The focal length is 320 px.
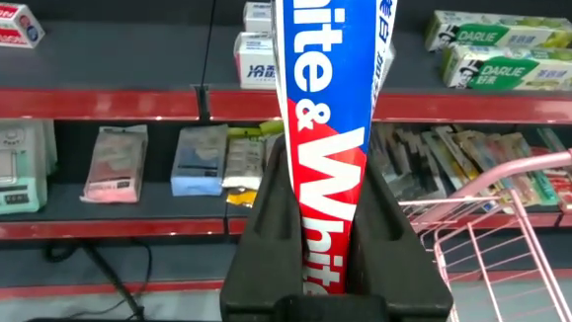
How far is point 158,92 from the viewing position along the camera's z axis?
393 millimetres

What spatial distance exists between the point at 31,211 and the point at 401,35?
0.813 meters

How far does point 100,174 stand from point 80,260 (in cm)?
47.8

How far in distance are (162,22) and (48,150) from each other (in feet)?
1.578

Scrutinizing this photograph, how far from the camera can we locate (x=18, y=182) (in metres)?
0.682

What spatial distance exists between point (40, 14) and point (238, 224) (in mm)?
520

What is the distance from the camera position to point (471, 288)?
1175 mm

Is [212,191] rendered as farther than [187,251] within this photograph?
No

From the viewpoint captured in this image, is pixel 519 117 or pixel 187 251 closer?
pixel 519 117

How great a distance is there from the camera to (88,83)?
389mm

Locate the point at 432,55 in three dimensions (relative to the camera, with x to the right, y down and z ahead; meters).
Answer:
(0.217, -0.156, 0.470)

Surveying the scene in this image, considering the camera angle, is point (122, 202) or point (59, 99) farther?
point (122, 202)

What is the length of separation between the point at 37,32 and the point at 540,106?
696 millimetres

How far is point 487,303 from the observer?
114.8 cm

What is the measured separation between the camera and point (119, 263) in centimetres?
103.5

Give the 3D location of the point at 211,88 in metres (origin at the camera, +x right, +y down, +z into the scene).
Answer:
(-0.092, -0.090, 0.401)

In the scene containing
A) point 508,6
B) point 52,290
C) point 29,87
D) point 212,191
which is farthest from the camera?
point 52,290

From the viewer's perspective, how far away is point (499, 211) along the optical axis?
79.0cm

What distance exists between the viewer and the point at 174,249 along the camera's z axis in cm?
106.4

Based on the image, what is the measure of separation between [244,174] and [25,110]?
0.429 m

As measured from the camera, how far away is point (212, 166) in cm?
75.6

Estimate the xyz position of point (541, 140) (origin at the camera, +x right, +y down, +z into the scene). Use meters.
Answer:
(0.722, -0.057, 0.891)

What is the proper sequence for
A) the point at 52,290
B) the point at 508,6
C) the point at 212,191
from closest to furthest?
the point at 508,6
the point at 212,191
the point at 52,290
